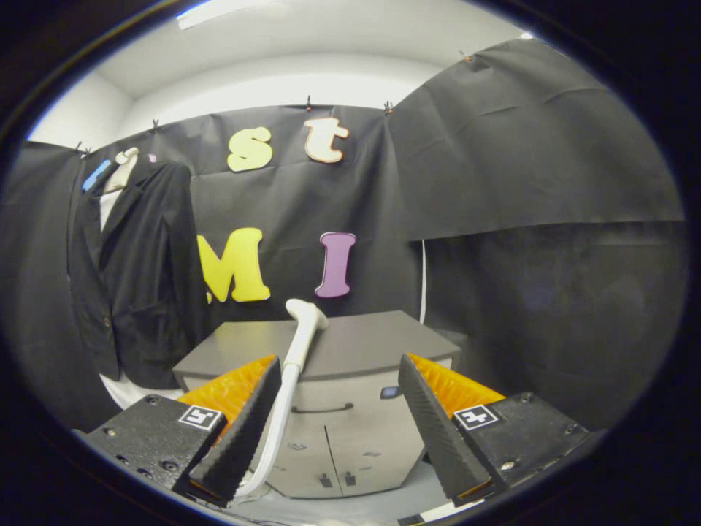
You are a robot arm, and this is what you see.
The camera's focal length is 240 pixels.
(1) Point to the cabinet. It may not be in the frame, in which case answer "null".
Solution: (337, 351)
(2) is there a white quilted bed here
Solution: Nope.
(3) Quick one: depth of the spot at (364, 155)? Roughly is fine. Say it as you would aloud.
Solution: Ninety-six centimetres.
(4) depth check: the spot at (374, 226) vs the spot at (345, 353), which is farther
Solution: The spot at (374, 226).
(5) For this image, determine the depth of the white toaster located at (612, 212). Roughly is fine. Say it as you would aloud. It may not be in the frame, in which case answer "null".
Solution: null
